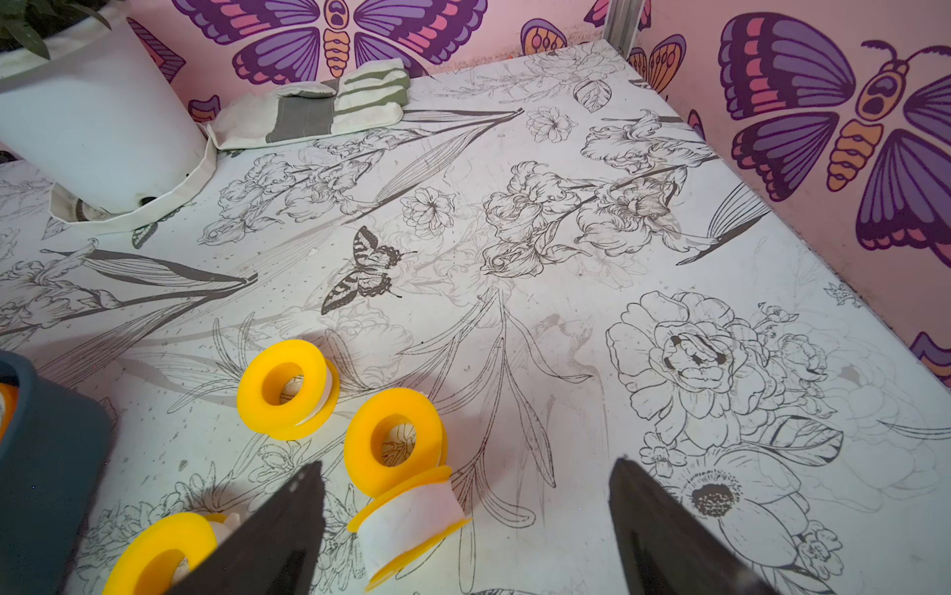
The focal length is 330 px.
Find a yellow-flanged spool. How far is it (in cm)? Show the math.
Position in the image: (292, 420)
Edge pixels: (255, 357), (319, 427)
Apparent span = √((319 − 255)² + (427 − 357)²) = 95 px
Real span ≈ 6.3 cm
Distance = focal length × real span / apparent span = 330 × 6.3 / 95 = 21.9 cm
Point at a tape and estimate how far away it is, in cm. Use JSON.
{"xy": [186, 536], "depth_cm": 18.0}
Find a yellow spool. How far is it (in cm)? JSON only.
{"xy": [394, 407], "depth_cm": 20.8}
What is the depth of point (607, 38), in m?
0.504
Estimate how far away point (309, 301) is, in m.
0.283
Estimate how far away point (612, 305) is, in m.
0.258
